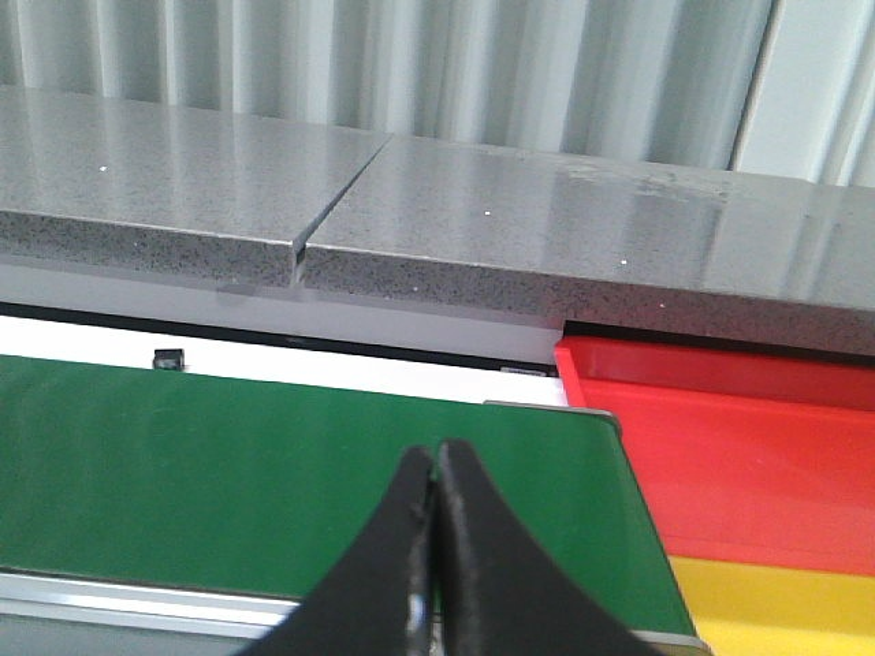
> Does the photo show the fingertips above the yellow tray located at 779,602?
Yes.
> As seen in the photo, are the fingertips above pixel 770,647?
Yes.
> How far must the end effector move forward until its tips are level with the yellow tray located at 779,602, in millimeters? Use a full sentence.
Looking down the gripper's axis, the fingertips are behind the yellow tray located at 779,602 by 171 mm.
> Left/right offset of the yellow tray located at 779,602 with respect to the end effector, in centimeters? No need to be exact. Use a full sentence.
Measured left/right from the fingertips, the yellow tray located at 779,602 sits 17 cm to the right.
